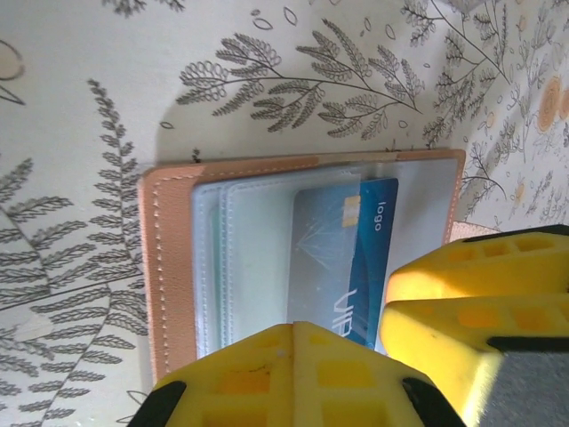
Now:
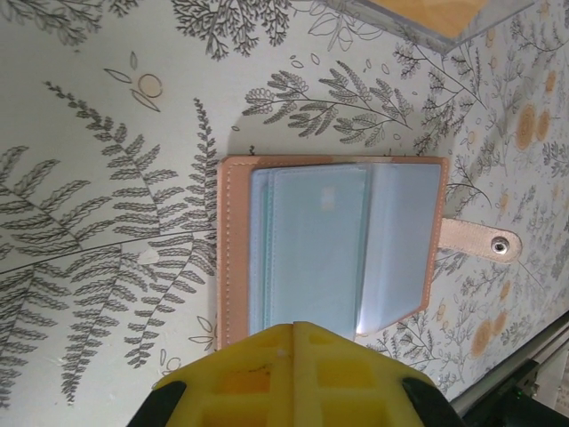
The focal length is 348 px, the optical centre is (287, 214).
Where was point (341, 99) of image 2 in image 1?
[330, 75]
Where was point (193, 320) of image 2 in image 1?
[121, 397]
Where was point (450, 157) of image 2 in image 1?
[465, 145]
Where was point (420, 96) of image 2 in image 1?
[433, 69]
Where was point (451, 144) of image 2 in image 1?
[467, 130]
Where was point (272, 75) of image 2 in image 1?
[223, 40]
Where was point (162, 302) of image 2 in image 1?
[66, 384]
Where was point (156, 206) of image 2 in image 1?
[39, 254]
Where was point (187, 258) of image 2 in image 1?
[102, 319]
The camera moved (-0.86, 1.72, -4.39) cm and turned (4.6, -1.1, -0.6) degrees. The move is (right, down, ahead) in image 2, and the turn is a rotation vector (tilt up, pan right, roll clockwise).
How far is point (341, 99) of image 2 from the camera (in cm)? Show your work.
Same point in image 1: (330, 75)
Lens distortion: small
With the camera's turn undone = (330, 75) rotated by (-4.6, 1.1, 0.6) degrees = (337, 107)
Disparity in y = 107 - 99 = 8 px, too small to triangulate
Estimated depth ~ 16.3 cm
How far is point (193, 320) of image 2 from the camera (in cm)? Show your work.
Same point in image 1: (121, 397)
Lens distortion: small
With the camera's turn undone = (121, 397) rotated by (-4.6, 1.1, 0.6) degrees = (119, 431)
Disparity in y = 431 - 320 = 111 px
Pixels from centre = 431 - 214 = 217 px
Depth = (focal length * move down - pixels from centre * move ahead) / disparity = (348 * 1.72 - 217 * (-4.39)) / 111 = (598.56 - (-952.63)) / 111 = 1551.19 / 111 = 14.0 cm
